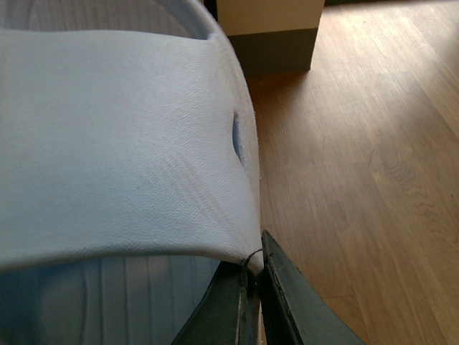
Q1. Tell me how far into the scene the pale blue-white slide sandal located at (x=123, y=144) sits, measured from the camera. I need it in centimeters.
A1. Roughly 6.9 centimeters

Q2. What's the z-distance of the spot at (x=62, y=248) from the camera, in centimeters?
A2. Roughly 5.9 centimeters

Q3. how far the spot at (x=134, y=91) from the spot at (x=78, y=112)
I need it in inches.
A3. Roughly 0.6 inches

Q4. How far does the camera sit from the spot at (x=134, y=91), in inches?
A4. Roughly 3.0 inches

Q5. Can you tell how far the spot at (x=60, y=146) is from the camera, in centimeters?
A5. Roughly 6.8 centimeters

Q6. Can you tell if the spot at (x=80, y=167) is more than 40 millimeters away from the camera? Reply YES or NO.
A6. YES

